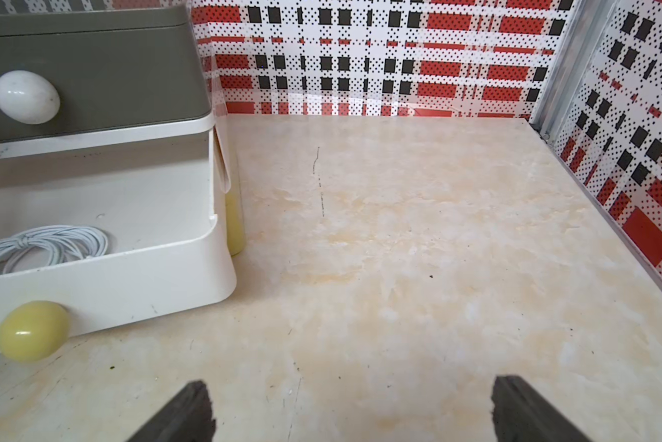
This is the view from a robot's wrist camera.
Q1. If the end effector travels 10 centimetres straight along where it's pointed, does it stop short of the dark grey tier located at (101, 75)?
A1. yes

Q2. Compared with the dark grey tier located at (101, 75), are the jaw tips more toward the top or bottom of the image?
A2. bottom

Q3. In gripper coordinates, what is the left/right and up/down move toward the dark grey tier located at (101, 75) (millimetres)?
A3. left: 165; up: 65

